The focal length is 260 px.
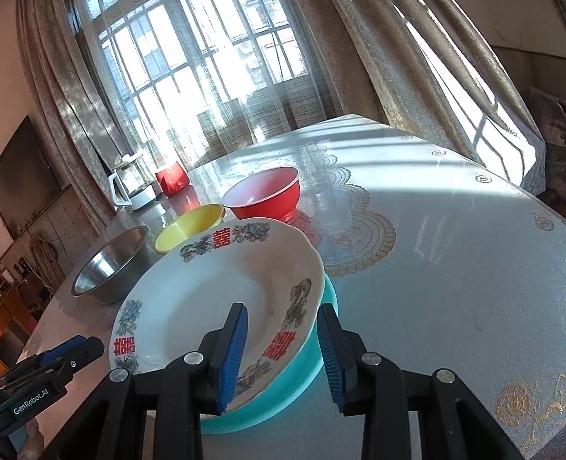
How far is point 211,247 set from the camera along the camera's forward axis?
26.1 centimetres

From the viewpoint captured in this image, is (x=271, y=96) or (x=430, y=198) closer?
(x=430, y=198)

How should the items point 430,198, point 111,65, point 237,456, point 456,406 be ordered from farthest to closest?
point 111,65 → point 430,198 → point 237,456 → point 456,406

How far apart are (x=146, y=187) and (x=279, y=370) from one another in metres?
0.77

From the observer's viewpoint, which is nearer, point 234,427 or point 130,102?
point 234,427

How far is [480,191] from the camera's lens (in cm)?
25.6

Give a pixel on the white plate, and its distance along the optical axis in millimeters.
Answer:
[204, 300], 230 millimeters

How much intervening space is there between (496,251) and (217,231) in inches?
11.32

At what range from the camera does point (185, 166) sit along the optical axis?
3.833 feet

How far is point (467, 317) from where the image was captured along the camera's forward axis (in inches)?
5.75

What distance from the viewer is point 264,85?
1.04 meters

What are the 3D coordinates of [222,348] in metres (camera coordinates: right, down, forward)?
(-0.022, 0.042, 0.082)

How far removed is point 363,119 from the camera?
0.73 meters

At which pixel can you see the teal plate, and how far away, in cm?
[287,383], 15.0 cm

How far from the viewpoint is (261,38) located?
0.93 metres

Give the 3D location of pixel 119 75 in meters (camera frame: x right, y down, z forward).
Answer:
(-0.860, -0.833, 0.957)

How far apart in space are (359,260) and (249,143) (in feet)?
3.40

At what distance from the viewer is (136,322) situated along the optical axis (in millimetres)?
203

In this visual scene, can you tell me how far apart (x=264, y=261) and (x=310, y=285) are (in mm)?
73
